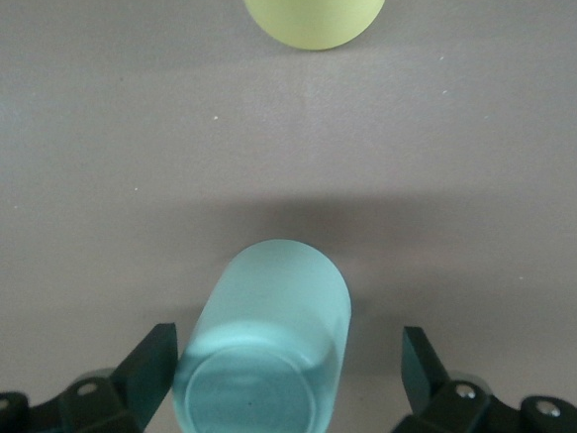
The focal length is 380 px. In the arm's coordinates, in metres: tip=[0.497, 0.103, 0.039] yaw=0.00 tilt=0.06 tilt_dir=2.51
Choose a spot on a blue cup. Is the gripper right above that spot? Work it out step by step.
Blue cup: at (258, 371)
Going straight down, the gripper lands at: (294, 336)
Offset right in the picture ≈ -0.007 m
Offset up in the picture ≈ 0.007 m (measured in the arm's xy plane; from this camera angle, the point appears below the landing spot)
Picture right, in the arm's axes = (cos(yaw), sin(yaw)) = (cos(0.00), sin(0.00)) = (1.000, 0.000)
Picture up, in the arm's axes = (-sin(yaw), cos(yaw)) = (0.000, 1.000)
Move = offset right · picture right + offset up · picture up = -0.007 · (1.000, 0.000) + 0.007 · (0.000, 1.000) = (-0.007, 0.007) m
New position = tip + move = (0.497, 0.103) + (-0.007, 0.007) = (0.490, 0.110) m
Length of the move = √((-0.007)² + 0.007²) = 0.010 m
Lined up (within 0.02 m)? 0.010 < 0.02, so yes
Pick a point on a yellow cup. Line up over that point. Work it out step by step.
Yellow cup: at (311, 2)
Going straight down, the gripper lands at: (294, 336)
Offset right in the picture ≈ 0.009 m
Offset up in the picture ≈ 0.136 m
Picture right, in the arm's axes = (cos(yaw), sin(yaw)) = (cos(0.00), sin(0.00)) = (1.000, 0.000)
Picture up, in the arm's axes = (-sin(yaw), cos(yaw)) = (0.000, 1.000)
Move = offset right · picture right + offset up · picture up = 0.009 · (1.000, 0.000) + 0.136 · (0.000, 1.000) = (0.009, 0.136) m
New position = tip + move = (0.497, 0.103) + (0.009, 0.136) = (0.506, 0.239) m
Length of the move = √(0.009² + 0.136²) = 0.136 m
Lined up to begin with (within 0.02 m)? 0.136 ≥ 0.02, so no
